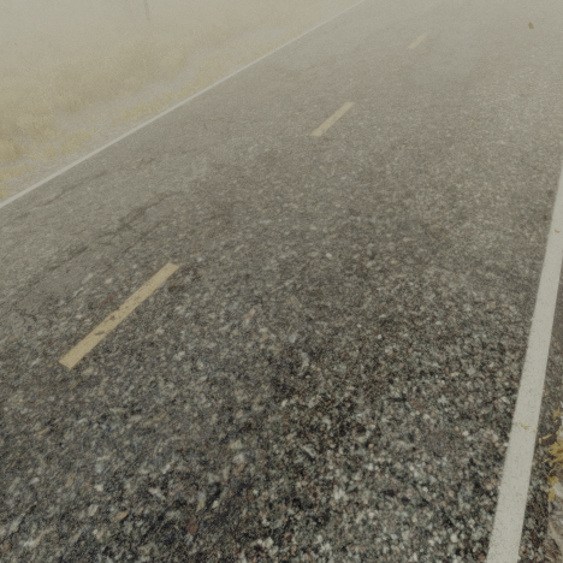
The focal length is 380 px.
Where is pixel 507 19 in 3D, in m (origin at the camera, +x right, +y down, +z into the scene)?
(6.01, -6.91, 10.54)

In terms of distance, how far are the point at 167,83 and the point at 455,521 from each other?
10985mm

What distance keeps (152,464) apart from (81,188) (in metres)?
4.81

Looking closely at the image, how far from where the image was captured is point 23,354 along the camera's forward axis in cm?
363

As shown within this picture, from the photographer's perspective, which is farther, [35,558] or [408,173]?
[408,173]

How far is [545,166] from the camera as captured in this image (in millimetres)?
5312

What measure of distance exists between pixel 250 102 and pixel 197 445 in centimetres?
699

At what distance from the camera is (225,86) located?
29.6 ft

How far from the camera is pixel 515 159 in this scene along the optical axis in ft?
18.0

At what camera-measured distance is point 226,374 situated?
325cm

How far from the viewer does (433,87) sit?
7534 millimetres

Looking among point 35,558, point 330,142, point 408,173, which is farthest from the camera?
point 330,142

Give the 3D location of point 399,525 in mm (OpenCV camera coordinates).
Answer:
(762, 1567, 2368)

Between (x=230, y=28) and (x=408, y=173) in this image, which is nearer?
(x=408, y=173)

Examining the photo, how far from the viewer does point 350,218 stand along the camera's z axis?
15.5 ft

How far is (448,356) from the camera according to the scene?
3.24 m

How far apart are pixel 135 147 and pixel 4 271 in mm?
3327

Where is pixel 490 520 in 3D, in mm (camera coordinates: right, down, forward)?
(1343, 1538, 2362)

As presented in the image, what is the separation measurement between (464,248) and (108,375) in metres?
3.81

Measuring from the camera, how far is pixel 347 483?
2564 millimetres

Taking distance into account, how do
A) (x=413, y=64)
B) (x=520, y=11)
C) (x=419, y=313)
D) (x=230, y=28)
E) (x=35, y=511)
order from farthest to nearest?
(x=230, y=28) → (x=520, y=11) → (x=413, y=64) → (x=419, y=313) → (x=35, y=511)

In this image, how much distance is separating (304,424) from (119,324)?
6.85 ft

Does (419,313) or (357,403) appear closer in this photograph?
(357,403)
